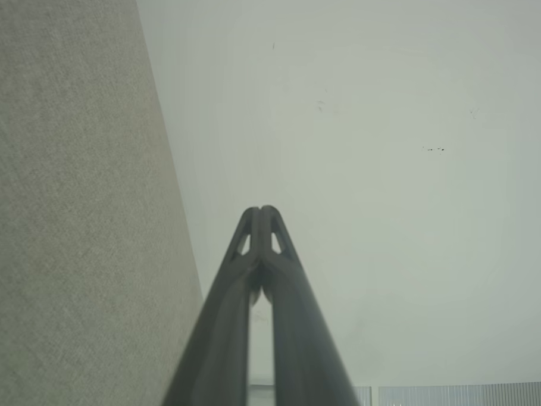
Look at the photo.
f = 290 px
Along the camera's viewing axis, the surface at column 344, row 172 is 668 mm out.
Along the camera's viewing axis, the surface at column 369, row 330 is 1000 mm out.
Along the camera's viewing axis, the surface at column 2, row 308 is 147 mm out.
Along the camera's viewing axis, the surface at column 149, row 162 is 337 mm out.
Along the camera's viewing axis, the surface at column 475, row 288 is 872 mm out.
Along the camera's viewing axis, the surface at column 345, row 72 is 543 mm out.
